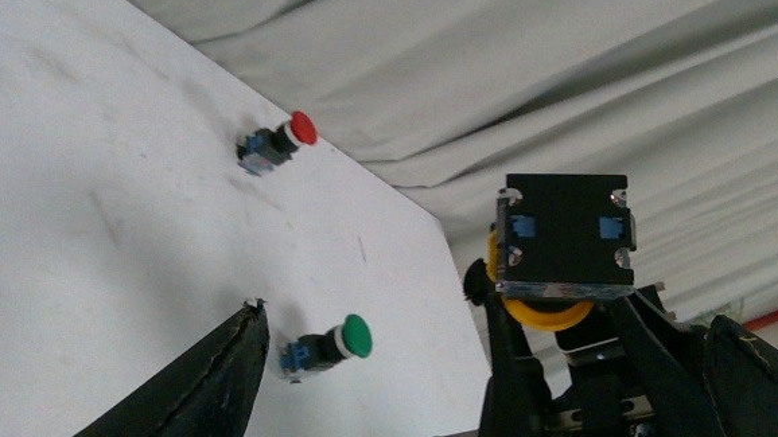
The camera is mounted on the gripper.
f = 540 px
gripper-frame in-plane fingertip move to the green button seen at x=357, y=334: left by 7.1 centimeters, down by 25.3 centimeters
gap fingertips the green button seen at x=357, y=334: 36.4 centimeters
